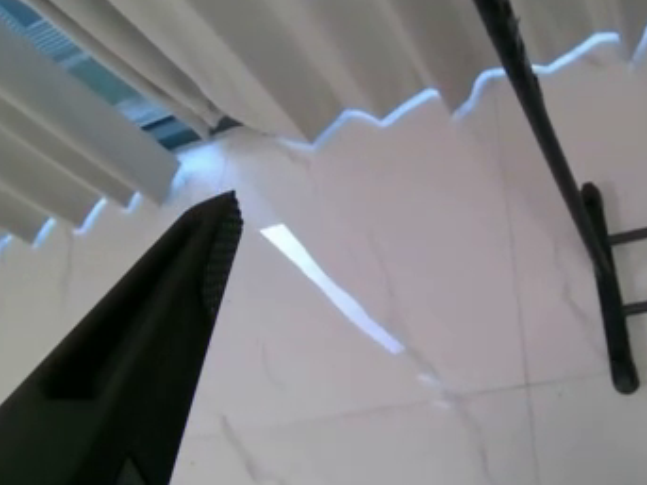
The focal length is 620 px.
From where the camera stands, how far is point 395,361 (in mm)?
1208

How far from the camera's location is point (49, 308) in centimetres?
189.7

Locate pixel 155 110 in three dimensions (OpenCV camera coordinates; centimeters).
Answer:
(-46.7, -37.8, 183.1)

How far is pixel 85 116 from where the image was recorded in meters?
1.67

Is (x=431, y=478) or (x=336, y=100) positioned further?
(x=336, y=100)

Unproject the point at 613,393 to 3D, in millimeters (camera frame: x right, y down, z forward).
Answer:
(478, 251, 952)

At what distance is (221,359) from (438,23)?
35.10 inches

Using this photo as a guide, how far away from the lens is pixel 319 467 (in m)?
1.19

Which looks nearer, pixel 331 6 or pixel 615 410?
pixel 615 410

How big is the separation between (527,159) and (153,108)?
1.09 m

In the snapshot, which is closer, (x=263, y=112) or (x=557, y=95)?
(x=557, y=95)

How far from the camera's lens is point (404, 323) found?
123.7 centimetres

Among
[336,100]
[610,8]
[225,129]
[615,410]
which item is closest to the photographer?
[615,410]

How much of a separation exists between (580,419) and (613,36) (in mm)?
847

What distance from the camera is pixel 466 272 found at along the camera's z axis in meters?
1.22

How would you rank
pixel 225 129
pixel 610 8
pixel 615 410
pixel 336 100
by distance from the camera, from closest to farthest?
1. pixel 615 410
2. pixel 610 8
3. pixel 336 100
4. pixel 225 129

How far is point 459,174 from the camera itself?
4.417 ft

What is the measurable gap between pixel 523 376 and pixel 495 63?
0.74m

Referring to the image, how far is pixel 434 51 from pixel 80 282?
1207mm

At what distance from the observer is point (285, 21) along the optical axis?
1.39 meters

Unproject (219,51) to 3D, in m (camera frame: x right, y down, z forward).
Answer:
(-0.231, -0.440, 1.452)

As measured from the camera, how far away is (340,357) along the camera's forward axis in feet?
4.21

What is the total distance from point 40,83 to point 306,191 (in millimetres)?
678
